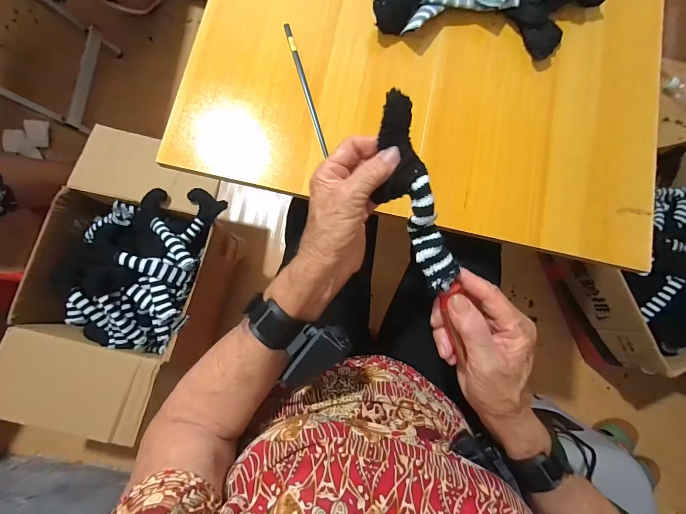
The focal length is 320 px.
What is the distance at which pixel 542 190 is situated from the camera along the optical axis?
38.3 centimetres

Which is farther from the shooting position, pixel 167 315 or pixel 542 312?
pixel 542 312

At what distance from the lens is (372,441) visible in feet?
0.892

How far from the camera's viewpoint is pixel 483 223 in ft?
1.224

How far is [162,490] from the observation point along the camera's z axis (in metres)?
0.211

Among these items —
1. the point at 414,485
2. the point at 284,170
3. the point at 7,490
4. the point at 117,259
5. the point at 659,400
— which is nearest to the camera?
the point at 414,485

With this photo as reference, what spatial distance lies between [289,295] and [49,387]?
689 millimetres

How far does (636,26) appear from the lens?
429 mm

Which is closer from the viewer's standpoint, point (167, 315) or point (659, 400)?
point (167, 315)

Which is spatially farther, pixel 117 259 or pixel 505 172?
pixel 117 259

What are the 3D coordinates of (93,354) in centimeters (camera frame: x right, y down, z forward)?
(-54.3, 21.2, 69.0)

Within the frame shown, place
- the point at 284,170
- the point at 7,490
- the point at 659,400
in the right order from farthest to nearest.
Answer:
the point at 659,400, the point at 7,490, the point at 284,170

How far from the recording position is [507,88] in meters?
0.408

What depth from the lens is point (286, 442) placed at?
256 millimetres

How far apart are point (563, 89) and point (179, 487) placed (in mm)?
576

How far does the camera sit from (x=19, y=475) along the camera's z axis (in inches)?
26.75

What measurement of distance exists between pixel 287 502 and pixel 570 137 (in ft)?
1.598

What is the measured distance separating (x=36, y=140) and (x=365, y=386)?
113.9 centimetres

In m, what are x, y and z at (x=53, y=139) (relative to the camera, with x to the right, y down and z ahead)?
(-0.812, -0.330, 0.889)

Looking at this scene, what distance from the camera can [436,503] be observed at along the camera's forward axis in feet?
0.780

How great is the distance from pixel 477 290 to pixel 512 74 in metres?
0.316

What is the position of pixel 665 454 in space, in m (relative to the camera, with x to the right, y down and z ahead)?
(0.859, 0.525, 0.843)

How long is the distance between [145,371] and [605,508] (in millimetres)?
640
